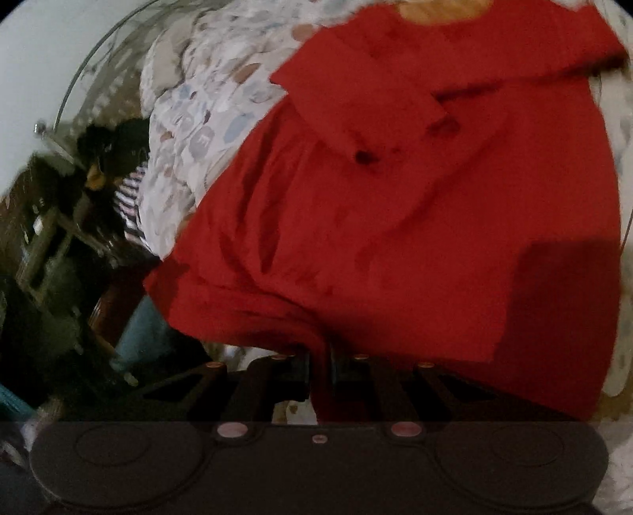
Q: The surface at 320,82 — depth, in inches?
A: Roughly 12 in
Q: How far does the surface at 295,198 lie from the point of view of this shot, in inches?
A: Roughly 9 in
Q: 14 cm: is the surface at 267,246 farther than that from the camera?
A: Yep
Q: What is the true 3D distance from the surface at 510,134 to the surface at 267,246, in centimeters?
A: Roughly 20 cm
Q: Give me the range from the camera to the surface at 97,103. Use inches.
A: Roughly 39 in
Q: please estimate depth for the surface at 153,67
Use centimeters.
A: Roughly 76 cm
